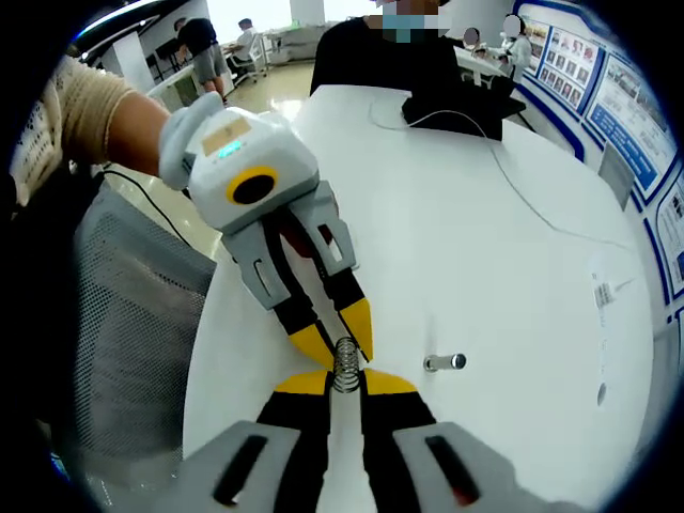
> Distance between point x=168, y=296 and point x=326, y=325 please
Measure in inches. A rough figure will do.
8 inches
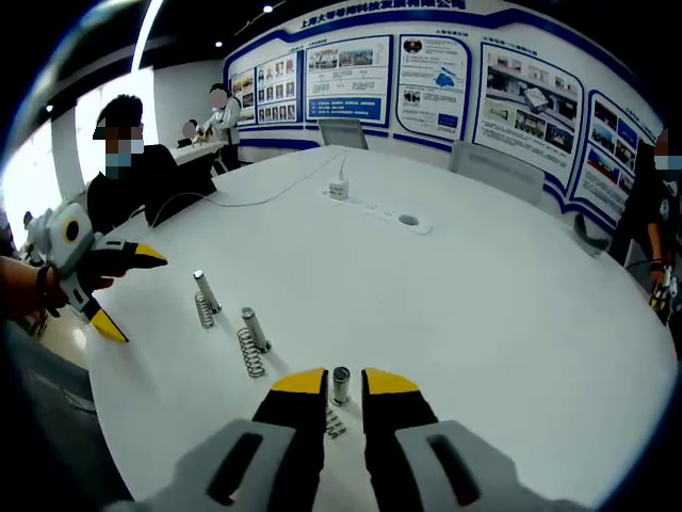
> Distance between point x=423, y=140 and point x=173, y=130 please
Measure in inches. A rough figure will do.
164 inches
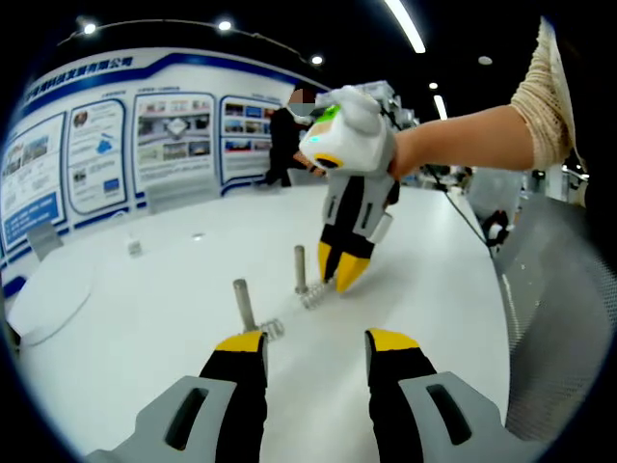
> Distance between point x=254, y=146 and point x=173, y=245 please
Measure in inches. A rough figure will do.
88 inches
